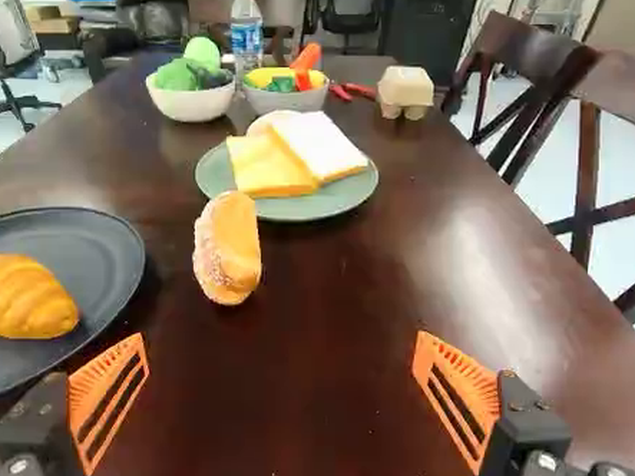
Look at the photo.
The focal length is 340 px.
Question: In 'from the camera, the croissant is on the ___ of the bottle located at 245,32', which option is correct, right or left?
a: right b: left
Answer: b

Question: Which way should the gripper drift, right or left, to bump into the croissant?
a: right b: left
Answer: b

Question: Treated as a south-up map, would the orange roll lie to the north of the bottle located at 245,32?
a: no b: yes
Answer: b

